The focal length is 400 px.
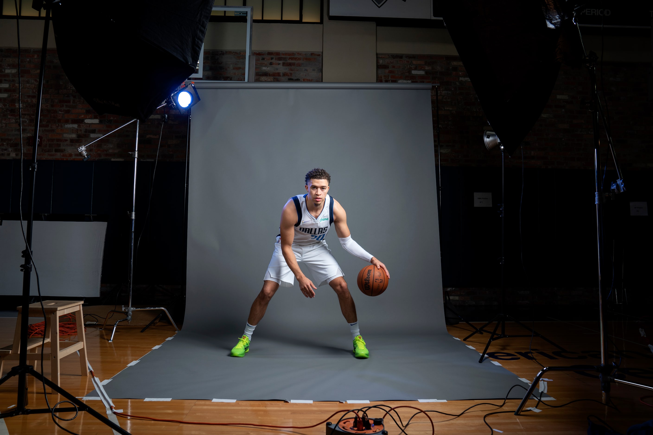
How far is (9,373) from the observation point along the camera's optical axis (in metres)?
1.93

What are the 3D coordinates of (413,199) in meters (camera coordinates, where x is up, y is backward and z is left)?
(0.20, -4.51, -0.98)

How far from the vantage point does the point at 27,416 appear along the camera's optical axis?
7.08ft

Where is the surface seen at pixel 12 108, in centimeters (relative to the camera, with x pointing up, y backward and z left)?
(152, -561, 436)

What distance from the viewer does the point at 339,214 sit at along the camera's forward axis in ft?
11.5

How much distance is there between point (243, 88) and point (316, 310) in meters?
2.65

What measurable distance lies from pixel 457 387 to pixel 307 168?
274cm

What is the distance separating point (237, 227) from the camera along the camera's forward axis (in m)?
4.40

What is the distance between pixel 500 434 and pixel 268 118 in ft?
12.4

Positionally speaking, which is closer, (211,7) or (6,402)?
(211,7)

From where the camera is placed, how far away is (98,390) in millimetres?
2258

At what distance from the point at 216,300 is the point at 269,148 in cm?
177

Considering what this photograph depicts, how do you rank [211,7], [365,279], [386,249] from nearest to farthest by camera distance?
1. [211,7]
2. [365,279]
3. [386,249]

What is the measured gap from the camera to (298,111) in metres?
4.66

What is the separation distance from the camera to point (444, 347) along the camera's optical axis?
3631 millimetres

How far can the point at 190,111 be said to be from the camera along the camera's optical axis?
4.57 m

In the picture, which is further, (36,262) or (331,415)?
(36,262)

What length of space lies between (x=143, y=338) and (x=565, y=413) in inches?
138

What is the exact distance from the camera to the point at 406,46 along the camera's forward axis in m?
5.77

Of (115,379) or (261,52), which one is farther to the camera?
(261,52)

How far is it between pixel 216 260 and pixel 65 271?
91.1 inches

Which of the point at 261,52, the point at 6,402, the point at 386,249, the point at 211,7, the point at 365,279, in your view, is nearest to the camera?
the point at 211,7

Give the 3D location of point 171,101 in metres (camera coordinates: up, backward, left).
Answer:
(1.29, -4.49, 1.72)
